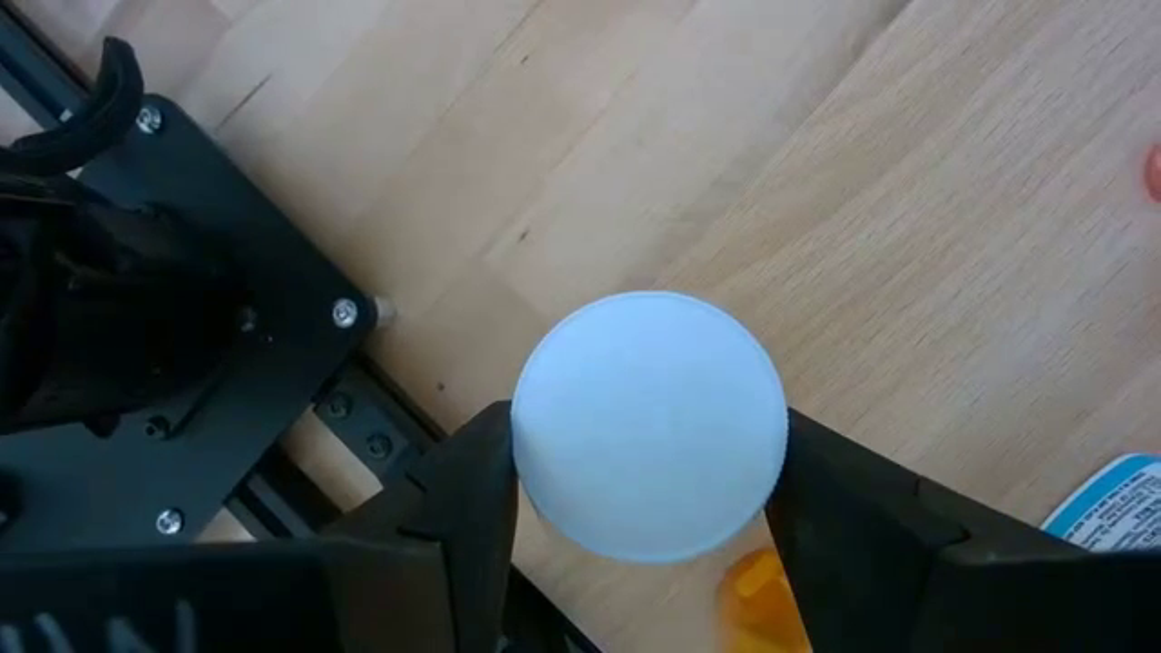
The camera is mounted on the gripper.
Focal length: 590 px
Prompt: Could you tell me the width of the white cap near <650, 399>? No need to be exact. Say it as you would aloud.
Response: Four centimetres.

